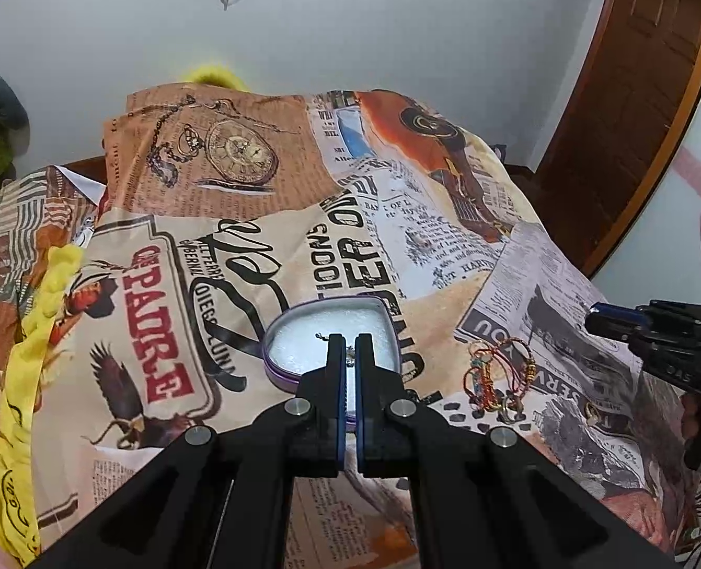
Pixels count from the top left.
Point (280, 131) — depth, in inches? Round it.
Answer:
About 22 inches.
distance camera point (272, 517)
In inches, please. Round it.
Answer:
Depth: 2 inches.
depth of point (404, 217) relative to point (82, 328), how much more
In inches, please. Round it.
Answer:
My estimate is 7 inches.
